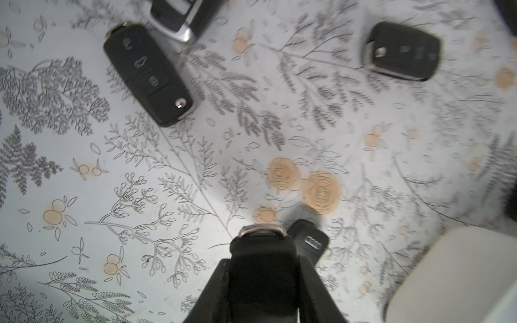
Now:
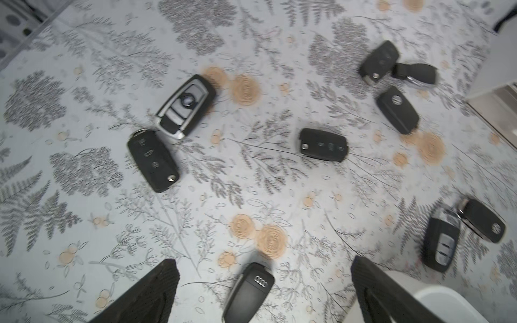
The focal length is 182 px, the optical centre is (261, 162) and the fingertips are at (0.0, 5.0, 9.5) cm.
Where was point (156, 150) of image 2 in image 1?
[151, 59]
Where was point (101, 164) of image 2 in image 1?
[73, 85]
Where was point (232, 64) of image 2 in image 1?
out of view
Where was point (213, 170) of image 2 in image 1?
[240, 94]
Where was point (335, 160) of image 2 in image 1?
[417, 77]
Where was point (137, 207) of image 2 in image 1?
[136, 149]
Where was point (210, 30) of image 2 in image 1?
out of view
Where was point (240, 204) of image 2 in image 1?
[279, 144]
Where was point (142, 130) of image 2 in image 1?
[125, 26]
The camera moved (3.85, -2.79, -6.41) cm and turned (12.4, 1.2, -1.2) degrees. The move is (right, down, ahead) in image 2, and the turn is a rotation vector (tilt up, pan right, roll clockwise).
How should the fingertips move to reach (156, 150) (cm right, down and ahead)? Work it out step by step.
Same point in image 1: (151, 59)
Lens distortion: small
Corrected for the turn = (151, 59) rotated by (-12.4, -1.2, 1.2) degrees = (158, 103)
Parallax in y = 103 − 150 = -47 px
Pixels from centre = 103 − 162 = -59 px
Depth = (focal length × move down − pixels from centre × move ahead) ÷ parallax = (182 × (-2.79) − (-59) × (-6.41)) ÷ (-47) = (-507.78 − 378.19) ÷ (-47) = -885.97 ÷ (-47) = 18.9 cm
Right of the camera ≈ -11.0 cm
Down from the camera ≈ -1.1 cm
From the fingertips = (right, down, depth) − fingertips = (-11.0, -1.1, 18.9) − (0.0, 5.0, 9.5) = (-11.0, -6.1, 9.4) cm
Between the fingers? no
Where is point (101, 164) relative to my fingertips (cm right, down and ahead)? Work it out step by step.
Same point in image 1: (73, 85)
Lens distortion: small, but non-square pixels can throw off triangulation
Depth by eye ≈ 20.5 cm
Right of the camera = (x − centre x) × depth ÷ focal length = (101 − 261) × 20.5 ÷ 182 = -18.0 cm
Down from the camera = (y − centre y) × depth ÷ focal length = (164 − 162) × 20.5 ÷ 182 = 0.2 cm
From the fingertips = (right, down, depth) − fingertips = (-18.0, 0.2, 20.5) − (0.0, 5.0, 9.5) = (-18.0, -4.8, 11.0) cm
Between the fingers? no
